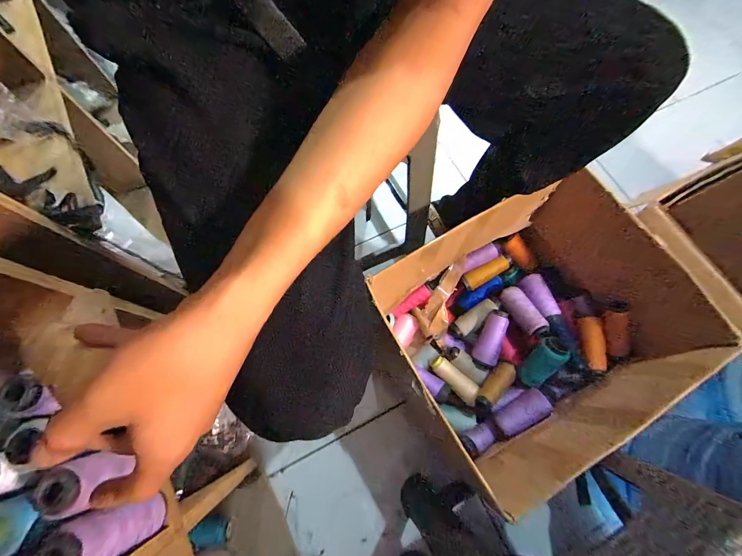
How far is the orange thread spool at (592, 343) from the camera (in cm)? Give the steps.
Edge pixels: (588, 315), (599, 371)
Real size: about 10.7 cm
Size in pixels = sqrt((599 - 588)^2 + (371 - 315)^2) = 57 px
Focal length: about 320 px
Distance from the camera = focal length * real size / size in pixels = 320 * 10.7 / 57 = 60.1 cm
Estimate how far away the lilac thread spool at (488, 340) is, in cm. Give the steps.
Edge pixels: (502, 311), (482, 367)
Real size: about 12.7 cm
Size in pixels = sqrt((502 - 482)^2 + (367 - 311)^2) = 59 px
Distance from the camera = focal length * real size / size in pixels = 320 * 12.7 / 59 = 68.9 cm
